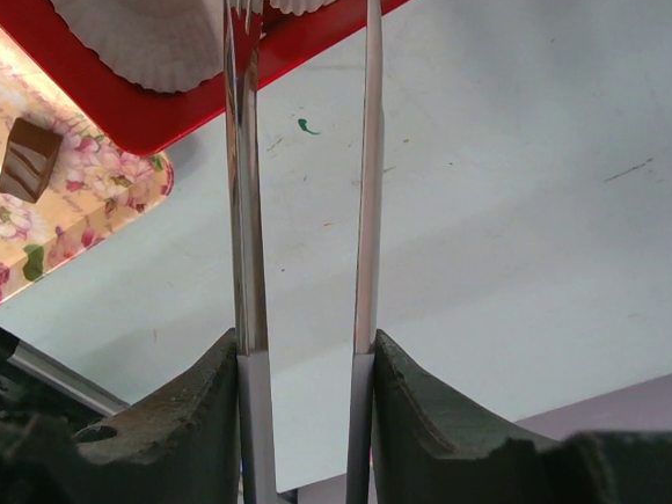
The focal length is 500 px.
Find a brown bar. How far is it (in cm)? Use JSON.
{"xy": [31, 141], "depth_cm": 22.7}
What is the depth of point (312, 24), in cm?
17.9
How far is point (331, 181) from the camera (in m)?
0.27
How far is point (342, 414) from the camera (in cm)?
44.2
